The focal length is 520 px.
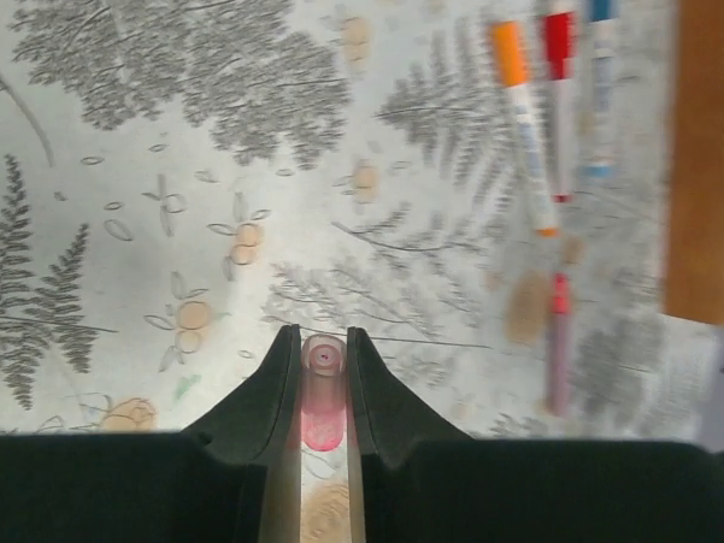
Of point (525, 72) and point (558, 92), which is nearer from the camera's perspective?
point (525, 72)

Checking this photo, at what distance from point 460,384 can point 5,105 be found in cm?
24.7

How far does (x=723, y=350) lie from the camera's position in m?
0.594

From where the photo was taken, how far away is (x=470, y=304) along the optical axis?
0.951 feet

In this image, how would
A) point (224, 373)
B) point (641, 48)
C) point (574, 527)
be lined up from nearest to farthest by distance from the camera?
1. point (574, 527)
2. point (224, 373)
3. point (641, 48)

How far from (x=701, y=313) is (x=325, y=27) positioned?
387 millimetres

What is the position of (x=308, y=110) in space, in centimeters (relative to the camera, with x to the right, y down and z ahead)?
(-2.1, -6.4, 20.6)

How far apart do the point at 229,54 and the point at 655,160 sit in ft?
1.147

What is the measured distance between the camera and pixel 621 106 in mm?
357

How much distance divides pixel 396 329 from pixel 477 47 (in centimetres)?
14.6

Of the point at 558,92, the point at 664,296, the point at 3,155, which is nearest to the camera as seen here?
the point at 3,155

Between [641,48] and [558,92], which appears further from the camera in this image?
[641,48]

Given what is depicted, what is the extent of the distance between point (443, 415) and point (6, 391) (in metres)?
0.213

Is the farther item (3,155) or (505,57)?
(505,57)

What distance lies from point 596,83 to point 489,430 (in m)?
0.224

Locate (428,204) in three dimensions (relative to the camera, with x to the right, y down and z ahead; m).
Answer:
(0.032, -0.033, 0.256)

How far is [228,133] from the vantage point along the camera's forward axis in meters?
0.186

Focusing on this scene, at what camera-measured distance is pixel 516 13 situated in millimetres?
274

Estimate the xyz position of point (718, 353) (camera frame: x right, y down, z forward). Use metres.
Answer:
(0.394, 0.091, 0.588)

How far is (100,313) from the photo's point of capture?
0.552ft

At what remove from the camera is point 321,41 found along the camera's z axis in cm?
20.4

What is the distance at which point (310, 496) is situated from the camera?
0.785ft

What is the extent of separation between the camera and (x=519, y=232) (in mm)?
308
